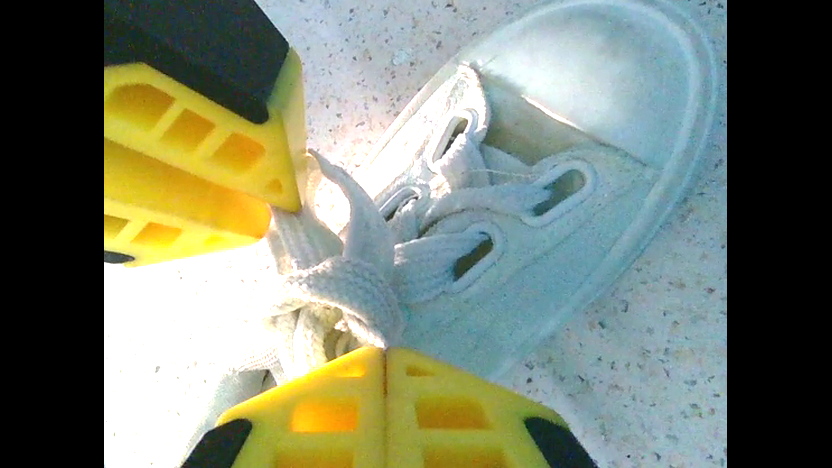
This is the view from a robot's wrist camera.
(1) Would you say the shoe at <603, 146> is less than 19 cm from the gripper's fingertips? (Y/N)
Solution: Y.
